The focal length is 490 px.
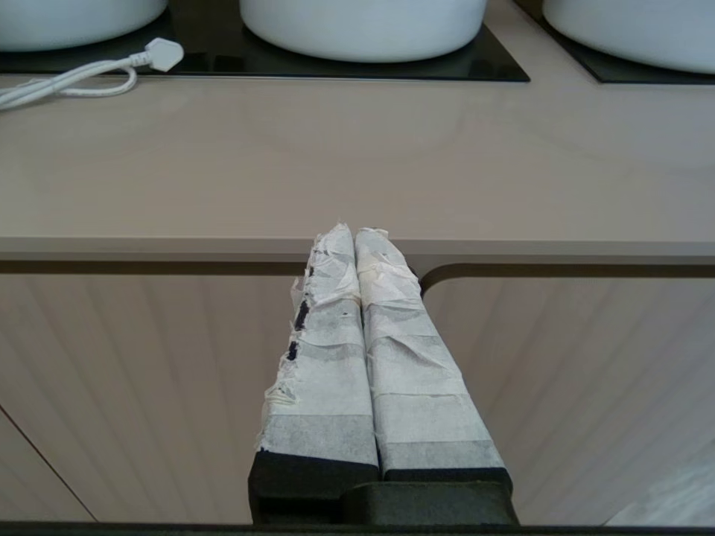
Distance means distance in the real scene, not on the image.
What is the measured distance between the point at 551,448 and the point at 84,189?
23.63 inches

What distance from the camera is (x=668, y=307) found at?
0.445 metres

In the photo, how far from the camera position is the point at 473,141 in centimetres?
48.1

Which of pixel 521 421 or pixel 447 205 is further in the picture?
pixel 521 421

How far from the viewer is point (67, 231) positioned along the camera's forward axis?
346 mm

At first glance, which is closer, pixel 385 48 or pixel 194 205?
pixel 194 205

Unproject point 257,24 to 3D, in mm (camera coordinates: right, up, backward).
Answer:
(-125, 305, -608)

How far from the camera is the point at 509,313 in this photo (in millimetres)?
434

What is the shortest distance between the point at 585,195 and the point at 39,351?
50.3 cm

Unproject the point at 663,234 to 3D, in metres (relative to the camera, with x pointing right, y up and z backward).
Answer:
(0.234, 0.025, -0.397)

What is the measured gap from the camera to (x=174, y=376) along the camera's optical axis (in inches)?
18.44

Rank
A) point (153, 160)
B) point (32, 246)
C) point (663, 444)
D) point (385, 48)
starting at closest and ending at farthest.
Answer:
point (32, 246) < point (153, 160) < point (385, 48) < point (663, 444)

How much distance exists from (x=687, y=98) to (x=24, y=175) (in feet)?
2.249

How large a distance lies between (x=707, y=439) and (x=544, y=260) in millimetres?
429

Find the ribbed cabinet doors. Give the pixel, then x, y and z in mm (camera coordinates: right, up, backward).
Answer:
[133,387], at (-226, -121, -478)

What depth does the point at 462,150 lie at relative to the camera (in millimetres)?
468

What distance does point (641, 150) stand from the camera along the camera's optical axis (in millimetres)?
491

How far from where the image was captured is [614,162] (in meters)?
0.471
